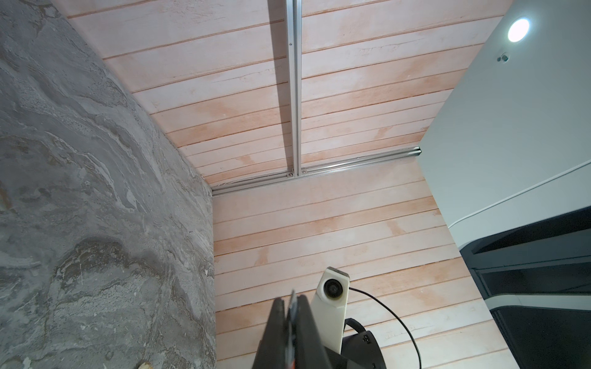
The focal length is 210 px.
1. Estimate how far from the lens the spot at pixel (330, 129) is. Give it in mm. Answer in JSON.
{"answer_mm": 751}
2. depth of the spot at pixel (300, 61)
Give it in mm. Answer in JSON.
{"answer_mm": 478}
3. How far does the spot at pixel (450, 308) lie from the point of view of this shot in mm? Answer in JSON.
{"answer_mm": 734}
